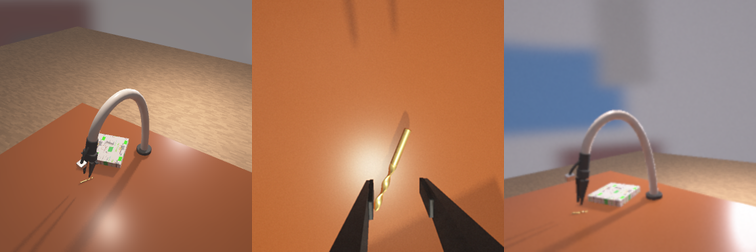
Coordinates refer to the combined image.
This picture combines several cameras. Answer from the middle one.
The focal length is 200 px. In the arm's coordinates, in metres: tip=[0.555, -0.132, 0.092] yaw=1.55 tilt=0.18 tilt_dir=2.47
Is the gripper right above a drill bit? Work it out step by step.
Drill bit: at (392, 167)
Spot straight below the gripper: (386, 167)
Offset right in the image ≈ 0.005 m
Offset up in the image ≈ 0.001 m
Image right, in the arm's axes = (cos(yaw), sin(yaw)) = (cos(1.55), sin(1.55)) = (0.021, 1.000)
Image up, in the arm's axes = (-sin(yaw), cos(yaw)) = (-1.000, 0.021)
Move = offset right * image right + offset up * image up = 0.005 * (0.021, 1.000) + 0.001 * (-1.000, 0.021) = (-0.001, 0.005) m
New position = tip + move = (0.555, -0.132) + (-0.001, 0.005) = (0.554, -0.127) m
Distance to move = sqrt((-0.001)^2 + 0.005^2) = 0.005 m
Lined up (within 0.02 m)? 0.005 < 0.02, so yes
